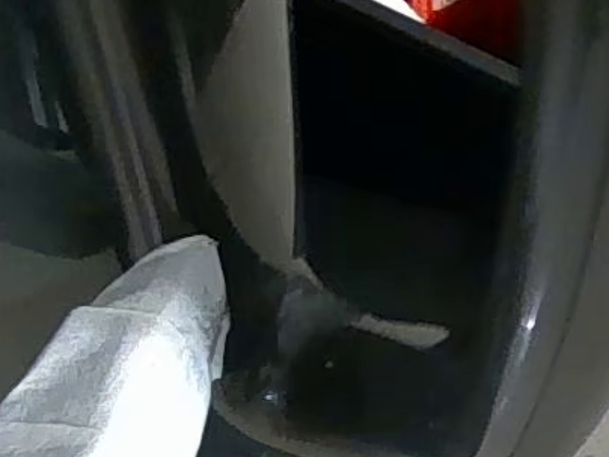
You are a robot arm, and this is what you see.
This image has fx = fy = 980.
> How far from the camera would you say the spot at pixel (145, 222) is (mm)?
141
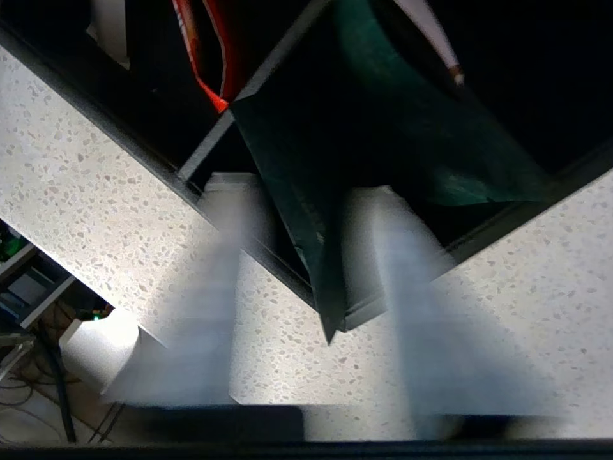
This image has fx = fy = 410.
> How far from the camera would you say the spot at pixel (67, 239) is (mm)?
201
